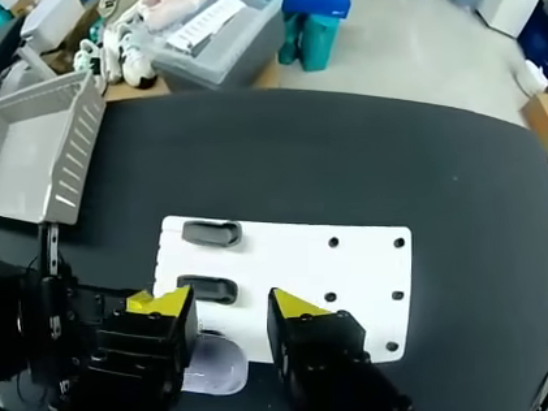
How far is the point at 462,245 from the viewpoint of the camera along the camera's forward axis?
302mm

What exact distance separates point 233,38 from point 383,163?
1.477 feet

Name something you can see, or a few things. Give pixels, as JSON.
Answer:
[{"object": "case", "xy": [215, 363]}]

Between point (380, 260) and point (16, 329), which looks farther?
point (380, 260)

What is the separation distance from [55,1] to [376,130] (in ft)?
5.622

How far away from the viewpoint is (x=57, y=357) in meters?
0.107

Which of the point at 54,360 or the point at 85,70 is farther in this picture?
the point at 85,70

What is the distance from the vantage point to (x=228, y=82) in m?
0.566

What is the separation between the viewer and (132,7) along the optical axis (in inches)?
26.98

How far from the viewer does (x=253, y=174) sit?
0.334 m

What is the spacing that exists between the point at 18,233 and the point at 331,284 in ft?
1.633

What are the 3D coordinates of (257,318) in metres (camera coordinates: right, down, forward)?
(-0.015, 0.123, 0.283)

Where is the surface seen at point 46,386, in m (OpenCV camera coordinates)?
(-0.137, 0.123, 0.100)

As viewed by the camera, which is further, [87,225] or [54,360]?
[87,225]

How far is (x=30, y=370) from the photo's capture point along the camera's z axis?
0.100m

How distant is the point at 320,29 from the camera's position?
3.311 feet

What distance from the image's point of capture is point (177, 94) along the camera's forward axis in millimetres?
376

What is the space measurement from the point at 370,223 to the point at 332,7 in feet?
3.560
